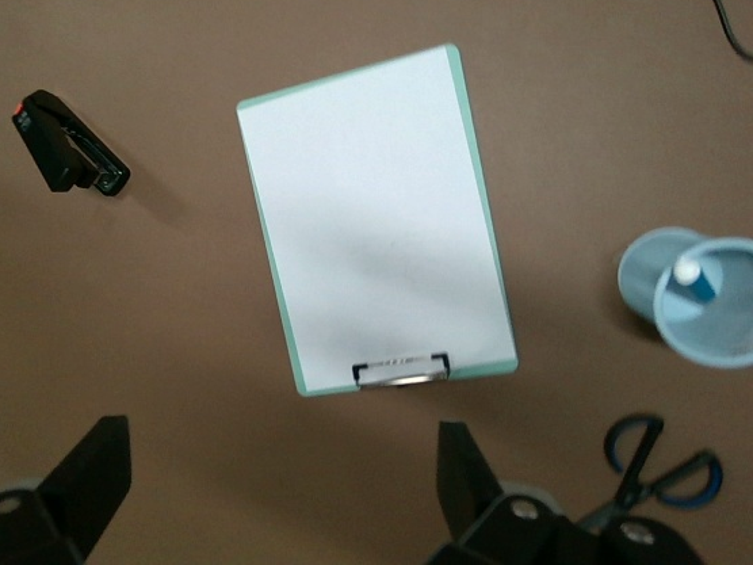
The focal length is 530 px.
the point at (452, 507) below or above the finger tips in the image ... below
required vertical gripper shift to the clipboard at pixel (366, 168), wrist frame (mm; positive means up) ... 90
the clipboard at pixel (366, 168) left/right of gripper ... right
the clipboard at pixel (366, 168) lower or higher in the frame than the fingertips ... higher
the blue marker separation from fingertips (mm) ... 317
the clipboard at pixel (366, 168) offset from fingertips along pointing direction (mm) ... 353
